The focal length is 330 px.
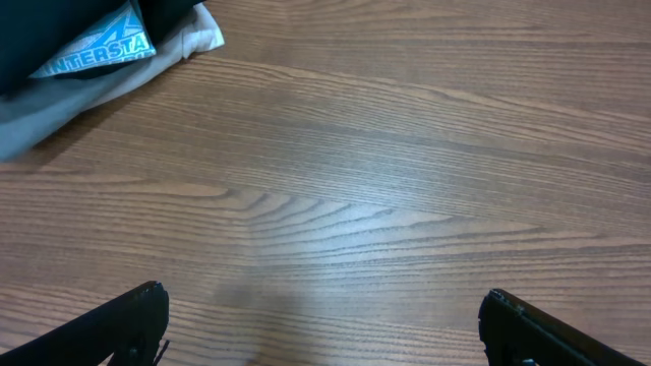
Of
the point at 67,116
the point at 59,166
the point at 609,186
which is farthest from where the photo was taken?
the point at 609,186

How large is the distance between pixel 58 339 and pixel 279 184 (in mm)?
307

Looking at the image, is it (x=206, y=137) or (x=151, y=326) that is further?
(x=206, y=137)

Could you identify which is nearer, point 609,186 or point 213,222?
point 213,222

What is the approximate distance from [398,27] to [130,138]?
355 mm

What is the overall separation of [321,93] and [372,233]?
0.177m

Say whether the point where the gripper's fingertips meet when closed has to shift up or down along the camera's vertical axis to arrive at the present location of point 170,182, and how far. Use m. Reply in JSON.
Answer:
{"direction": "up", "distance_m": 0.035}

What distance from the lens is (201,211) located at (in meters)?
0.351

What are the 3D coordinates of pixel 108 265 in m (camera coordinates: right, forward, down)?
(-0.220, 0.330, 0.083)

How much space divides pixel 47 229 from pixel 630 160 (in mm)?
675

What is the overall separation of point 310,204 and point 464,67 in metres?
0.269

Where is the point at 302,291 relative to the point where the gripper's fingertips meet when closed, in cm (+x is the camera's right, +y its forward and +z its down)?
(-2.4, 24.4, 7.7)

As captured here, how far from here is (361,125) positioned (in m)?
0.392

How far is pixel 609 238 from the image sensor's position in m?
0.382

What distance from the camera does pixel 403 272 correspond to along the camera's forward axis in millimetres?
353

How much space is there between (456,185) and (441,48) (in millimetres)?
185

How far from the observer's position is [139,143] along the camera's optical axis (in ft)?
1.195

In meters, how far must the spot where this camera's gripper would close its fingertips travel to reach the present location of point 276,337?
0.264

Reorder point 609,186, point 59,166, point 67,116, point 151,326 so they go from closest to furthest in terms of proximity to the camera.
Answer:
point 151,326, point 67,116, point 59,166, point 609,186

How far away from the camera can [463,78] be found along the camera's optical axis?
421 millimetres

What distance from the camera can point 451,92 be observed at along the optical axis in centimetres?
41.4

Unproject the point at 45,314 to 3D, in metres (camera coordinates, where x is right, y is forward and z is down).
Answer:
(-0.270, 0.314, 0.126)

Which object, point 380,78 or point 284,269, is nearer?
point 284,269

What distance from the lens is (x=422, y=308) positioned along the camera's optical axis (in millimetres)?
345

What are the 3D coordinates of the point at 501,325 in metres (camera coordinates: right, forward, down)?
(0.045, 0.085, 0.037)

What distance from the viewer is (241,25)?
414 millimetres

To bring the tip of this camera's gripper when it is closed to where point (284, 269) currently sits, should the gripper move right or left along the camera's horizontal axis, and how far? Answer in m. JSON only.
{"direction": "left", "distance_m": 0.043}
